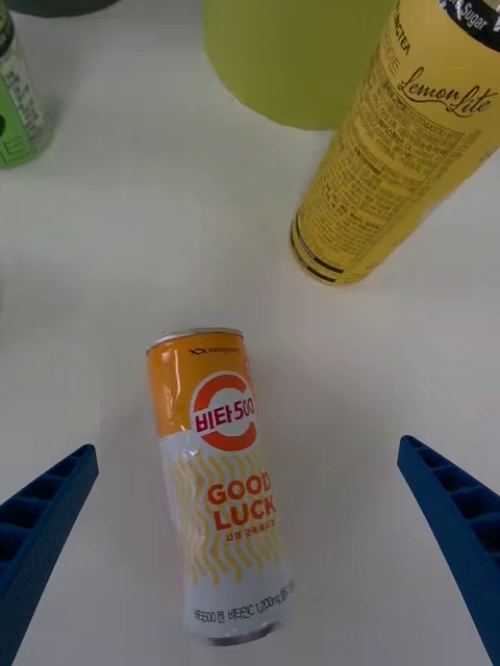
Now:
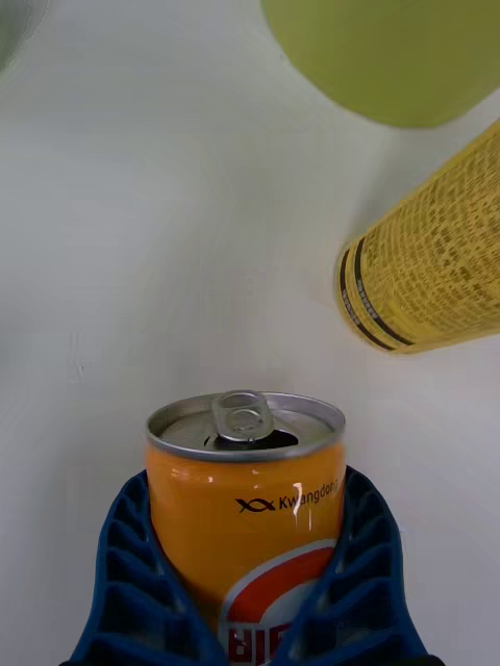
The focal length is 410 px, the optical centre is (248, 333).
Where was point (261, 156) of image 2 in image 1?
[225, 166]
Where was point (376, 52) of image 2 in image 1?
[290, 80]
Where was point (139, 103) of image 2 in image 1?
[135, 146]
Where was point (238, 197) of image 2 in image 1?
[212, 196]
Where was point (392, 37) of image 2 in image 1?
[297, 70]
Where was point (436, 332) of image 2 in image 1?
[349, 255]
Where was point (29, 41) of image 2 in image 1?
[59, 120]
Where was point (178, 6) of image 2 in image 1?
[153, 75]
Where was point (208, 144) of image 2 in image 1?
[186, 164]
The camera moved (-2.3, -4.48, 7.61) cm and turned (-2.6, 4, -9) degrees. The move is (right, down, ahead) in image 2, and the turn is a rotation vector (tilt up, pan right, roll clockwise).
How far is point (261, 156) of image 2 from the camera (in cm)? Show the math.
Same point in image 1: (225, 166)
Lens distortion: small
With the camera's turn undone = (225, 166) rotated by (2.6, -4, 9) degrees = (224, 139)
Parallax in x = 224 - 261 = -37 px
Pixels from centre = 224 - 248 = -24 px
Depth = (focal length * move right - pixels from centre * move ahead) / parallax = (410 * (-2.3) - (-24) * 7.61) / (-37) = (-943 - (-182.64)) / (-37) = -760.36 / (-37) = 20.6 cm
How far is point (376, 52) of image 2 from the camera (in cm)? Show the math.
Same point in image 1: (290, 80)
Lens distortion: too large to triangulate
Depth by eye ~ 18.7 cm
